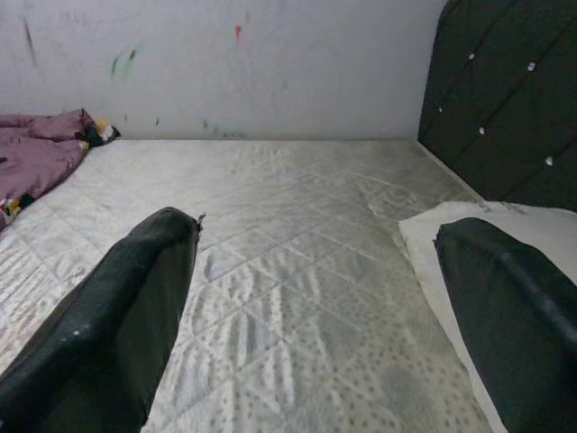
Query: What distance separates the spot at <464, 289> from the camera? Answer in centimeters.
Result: 9.1
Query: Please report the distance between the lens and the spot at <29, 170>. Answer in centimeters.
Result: 106.8
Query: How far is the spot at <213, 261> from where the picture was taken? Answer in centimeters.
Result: 75.1
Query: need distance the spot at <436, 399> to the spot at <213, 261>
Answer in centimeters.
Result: 46.4
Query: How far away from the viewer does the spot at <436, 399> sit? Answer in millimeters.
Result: 496
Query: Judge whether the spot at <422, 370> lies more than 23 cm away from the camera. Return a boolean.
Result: true
